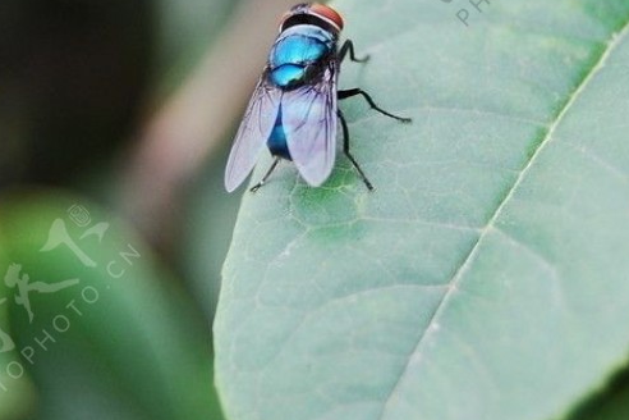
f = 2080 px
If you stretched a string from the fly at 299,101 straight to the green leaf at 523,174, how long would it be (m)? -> Around 0.017 meters.
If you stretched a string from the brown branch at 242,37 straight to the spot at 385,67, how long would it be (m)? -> Around 0.034 meters.
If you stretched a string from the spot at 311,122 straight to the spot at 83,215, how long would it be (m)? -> Around 0.027 meters.
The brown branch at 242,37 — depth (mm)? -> Around 148 millimeters.
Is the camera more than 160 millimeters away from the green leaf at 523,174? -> No.
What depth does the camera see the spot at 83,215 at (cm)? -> Around 14.1 centimeters.
